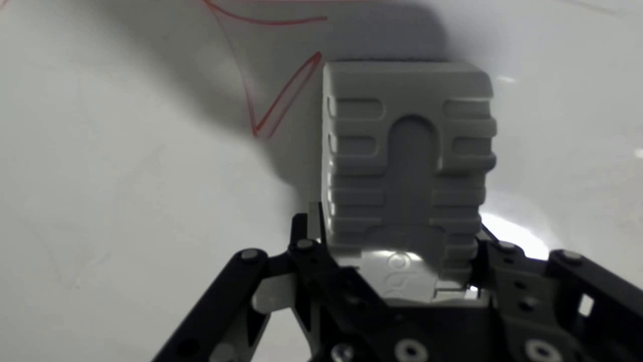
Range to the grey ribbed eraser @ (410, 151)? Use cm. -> 12.2 centimetres
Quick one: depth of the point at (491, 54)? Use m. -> 0.146 metres
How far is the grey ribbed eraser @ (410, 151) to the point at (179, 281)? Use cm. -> 17.6 centimetres
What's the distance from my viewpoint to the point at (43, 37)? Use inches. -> 6.6 inches
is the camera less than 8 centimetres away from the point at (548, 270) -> No
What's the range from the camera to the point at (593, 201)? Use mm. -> 167 millimetres
